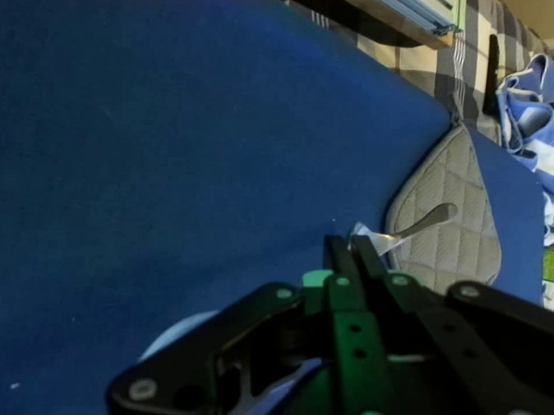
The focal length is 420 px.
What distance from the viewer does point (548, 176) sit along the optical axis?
1.061 meters

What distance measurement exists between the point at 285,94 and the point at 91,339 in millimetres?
185

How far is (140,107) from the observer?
206 millimetres

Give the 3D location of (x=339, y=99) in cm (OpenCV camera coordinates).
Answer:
(4.8, -8.3, 32.3)

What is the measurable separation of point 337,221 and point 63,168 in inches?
7.92

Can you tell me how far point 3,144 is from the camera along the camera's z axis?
6.47 inches

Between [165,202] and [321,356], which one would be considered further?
[165,202]

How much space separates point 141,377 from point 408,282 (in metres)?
0.079

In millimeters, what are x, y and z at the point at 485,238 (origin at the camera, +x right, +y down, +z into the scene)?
(251, 38, 514)

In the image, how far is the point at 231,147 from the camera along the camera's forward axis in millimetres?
247

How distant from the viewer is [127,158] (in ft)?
0.660

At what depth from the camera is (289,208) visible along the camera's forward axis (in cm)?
28.6

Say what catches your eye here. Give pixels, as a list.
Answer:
- metal spoon [423,224]

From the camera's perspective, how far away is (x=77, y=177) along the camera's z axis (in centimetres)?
18.5

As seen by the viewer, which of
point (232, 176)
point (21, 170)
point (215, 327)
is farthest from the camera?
point (232, 176)

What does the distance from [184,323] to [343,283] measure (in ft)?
0.332

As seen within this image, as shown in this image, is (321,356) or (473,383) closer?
(473,383)

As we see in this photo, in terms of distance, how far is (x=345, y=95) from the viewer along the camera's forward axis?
32.8 cm
